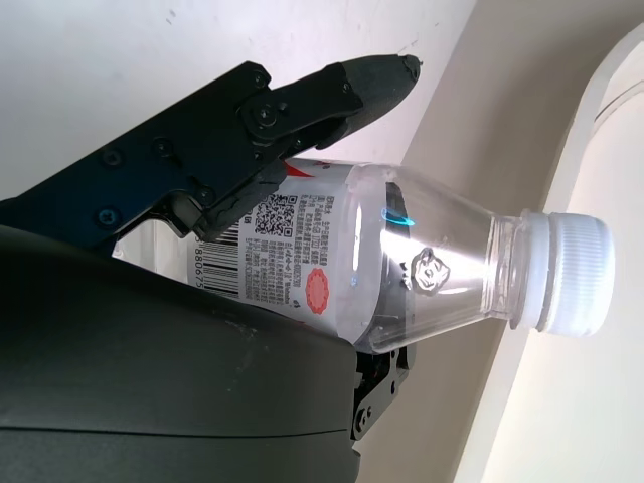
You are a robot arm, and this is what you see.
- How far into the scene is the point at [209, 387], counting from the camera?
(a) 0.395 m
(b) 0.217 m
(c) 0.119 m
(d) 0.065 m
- (d) 0.065 m
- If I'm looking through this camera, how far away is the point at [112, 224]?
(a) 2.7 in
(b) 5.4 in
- (a) 2.7 in
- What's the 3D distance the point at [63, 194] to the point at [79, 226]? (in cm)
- 0.6 cm
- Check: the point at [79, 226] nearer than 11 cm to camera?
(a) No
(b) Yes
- (b) Yes
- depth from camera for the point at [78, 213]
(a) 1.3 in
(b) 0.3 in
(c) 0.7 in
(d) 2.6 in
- (d) 2.6 in
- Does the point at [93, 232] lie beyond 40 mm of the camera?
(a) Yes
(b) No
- (a) Yes
